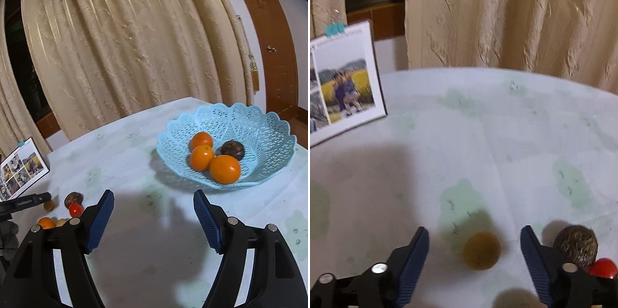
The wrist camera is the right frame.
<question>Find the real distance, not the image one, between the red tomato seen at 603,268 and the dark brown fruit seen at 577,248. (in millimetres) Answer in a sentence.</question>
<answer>distance from the red tomato seen at 603,268 to the dark brown fruit seen at 577,248 is roughly 30 mm</answer>
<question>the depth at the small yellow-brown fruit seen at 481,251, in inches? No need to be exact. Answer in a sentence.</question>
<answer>In this image, the depth of the small yellow-brown fruit seen at 481,251 is roughly 5 in.</answer>
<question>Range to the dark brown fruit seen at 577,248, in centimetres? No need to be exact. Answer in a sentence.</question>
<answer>The dark brown fruit seen at 577,248 has a depth from the camera of 13 cm.</answer>
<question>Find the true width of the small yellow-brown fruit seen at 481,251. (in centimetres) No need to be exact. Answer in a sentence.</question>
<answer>The real width of the small yellow-brown fruit seen at 481,251 is roughly 3 cm.</answer>
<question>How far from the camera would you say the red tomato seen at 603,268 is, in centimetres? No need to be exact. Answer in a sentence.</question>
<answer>The z-distance from the camera to the red tomato seen at 603,268 is 12 cm.</answer>
